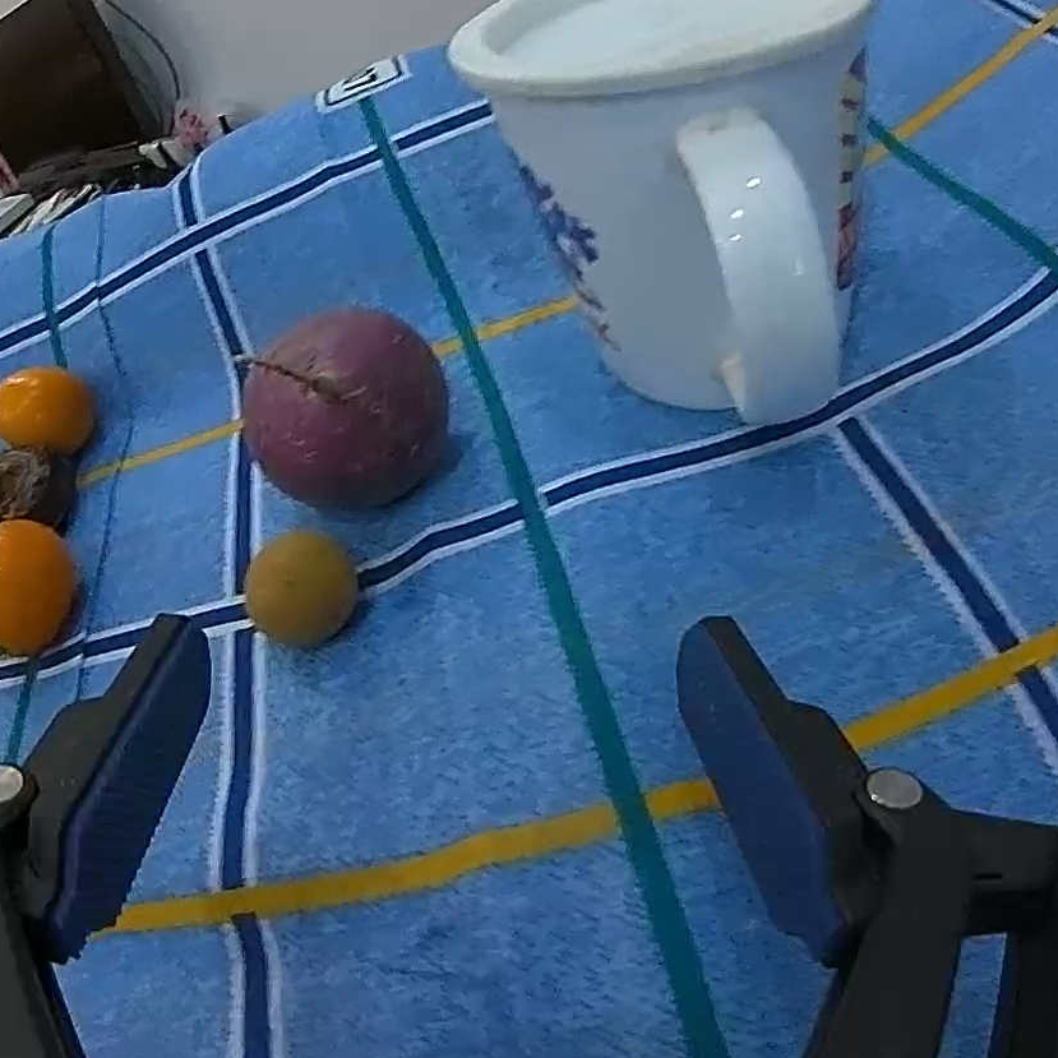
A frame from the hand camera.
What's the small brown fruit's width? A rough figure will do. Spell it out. three centimetres
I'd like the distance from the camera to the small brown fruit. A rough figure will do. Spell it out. seventeen centimetres
